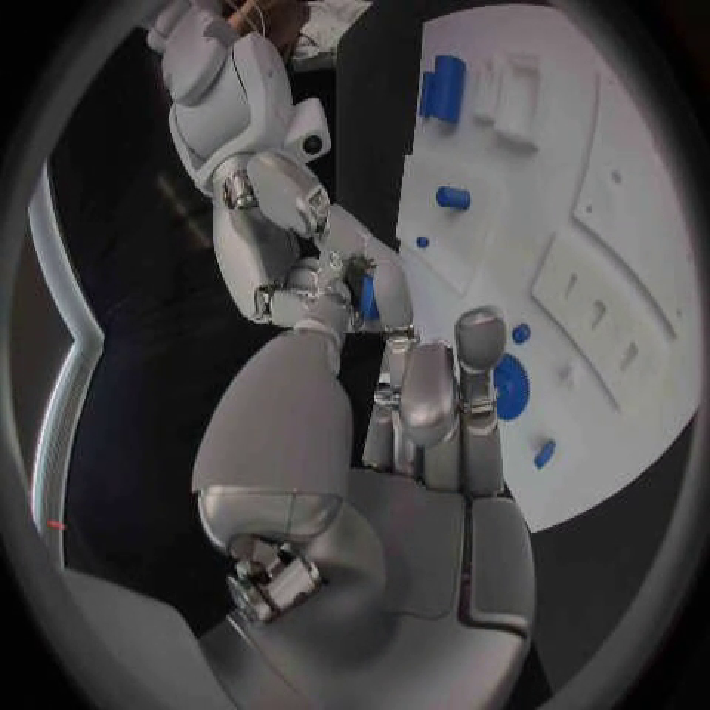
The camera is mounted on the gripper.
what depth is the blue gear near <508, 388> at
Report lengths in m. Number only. 0.168
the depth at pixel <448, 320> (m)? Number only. 0.255
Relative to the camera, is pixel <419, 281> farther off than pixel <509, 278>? Yes
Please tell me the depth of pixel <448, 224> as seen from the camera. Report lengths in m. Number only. 0.195
